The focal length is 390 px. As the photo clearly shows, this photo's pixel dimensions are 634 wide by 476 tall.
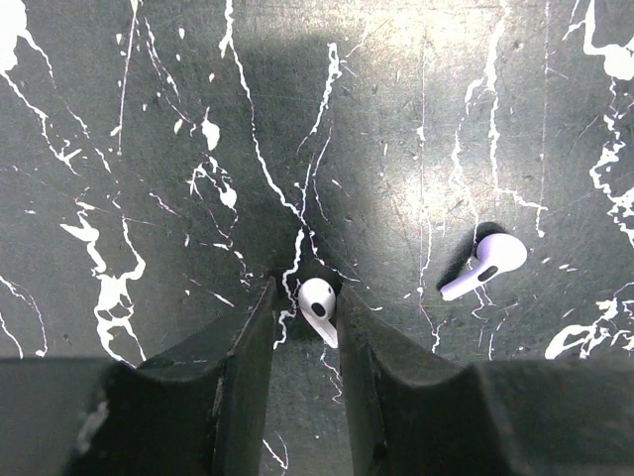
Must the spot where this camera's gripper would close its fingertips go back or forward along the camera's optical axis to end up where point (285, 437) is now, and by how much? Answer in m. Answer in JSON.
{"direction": "forward", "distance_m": 0.033}

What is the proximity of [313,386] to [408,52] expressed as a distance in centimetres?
13.5

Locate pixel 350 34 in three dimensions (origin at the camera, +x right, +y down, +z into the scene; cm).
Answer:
(1.2, -6.2, 11.7)

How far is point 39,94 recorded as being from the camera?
125 mm

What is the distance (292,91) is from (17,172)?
10.1cm

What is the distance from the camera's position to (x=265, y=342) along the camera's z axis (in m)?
0.111

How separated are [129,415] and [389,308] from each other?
0.417ft

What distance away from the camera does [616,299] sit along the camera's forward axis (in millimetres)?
150

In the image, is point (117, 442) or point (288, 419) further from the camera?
point (288, 419)

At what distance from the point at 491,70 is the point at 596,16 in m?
0.032

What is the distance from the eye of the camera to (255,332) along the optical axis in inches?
3.69

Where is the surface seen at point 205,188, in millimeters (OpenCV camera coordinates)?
(-37, -18, 136)

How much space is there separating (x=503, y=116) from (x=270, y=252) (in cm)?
9.2

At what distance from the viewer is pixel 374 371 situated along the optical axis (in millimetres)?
68

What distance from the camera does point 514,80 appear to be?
0.121 metres

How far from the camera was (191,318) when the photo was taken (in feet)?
0.515

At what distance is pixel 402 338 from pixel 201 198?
0.279 feet

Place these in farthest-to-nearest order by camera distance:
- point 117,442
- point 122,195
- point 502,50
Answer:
point 122,195
point 502,50
point 117,442

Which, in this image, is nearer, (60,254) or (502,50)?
(502,50)

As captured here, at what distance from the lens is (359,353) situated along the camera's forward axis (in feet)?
0.262

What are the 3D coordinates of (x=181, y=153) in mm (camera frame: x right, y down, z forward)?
(-43, -30, 131)

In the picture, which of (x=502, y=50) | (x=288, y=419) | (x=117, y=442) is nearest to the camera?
(x=117, y=442)

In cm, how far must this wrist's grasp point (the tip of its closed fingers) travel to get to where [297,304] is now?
0.8

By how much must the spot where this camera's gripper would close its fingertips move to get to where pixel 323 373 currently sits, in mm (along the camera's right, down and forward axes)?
(8, 38, 17)

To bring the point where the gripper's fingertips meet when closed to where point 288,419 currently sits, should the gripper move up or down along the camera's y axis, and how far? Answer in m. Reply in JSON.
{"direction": "down", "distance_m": 0.063}

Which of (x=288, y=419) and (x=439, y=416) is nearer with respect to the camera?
(x=439, y=416)

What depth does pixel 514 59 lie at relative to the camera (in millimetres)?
119
